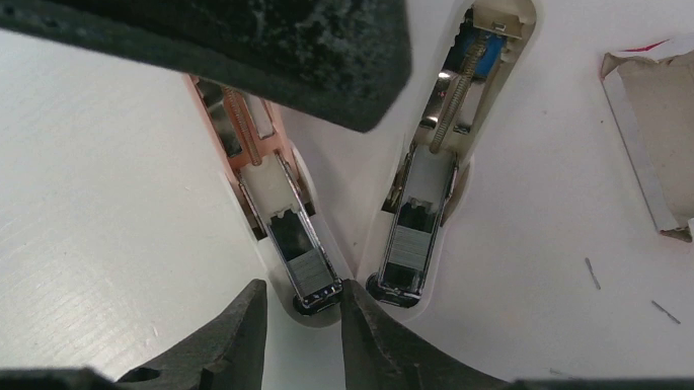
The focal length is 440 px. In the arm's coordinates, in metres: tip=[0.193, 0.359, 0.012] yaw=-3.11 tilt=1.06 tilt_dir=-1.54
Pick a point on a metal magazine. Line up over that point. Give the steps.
Metal magazine: at (306, 260)
Spot straight below the gripper: (303, 288)
Error right in the image ≈ 0.001 m
Error up in the image ≈ 0.009 m
Image right, in the arm's axes = (cos(yaw), sin(yaw)) = (cos(-3.11), sin(-3.11)) = (-1.000, -0.032)
Image up, in the arm's axes = (-sin(yaw), cos(yaw)) = (0.032, -1.000)
Move = error right × image right + error up × image up = 0.001 × (-1.000, -0.032) + 0.009 × (0.032, -1.000) = (-0.001, -0.009) m
New position = tip + move = (0.193, 0.359) + (-0.001, -0.009) = (0.192, 0.350) m
Length of the move = √((-0.001)² + (-0.009)²) = 0.009 m
Already lined up (within 0.02 m)? 0.009 < 0.02, so yes
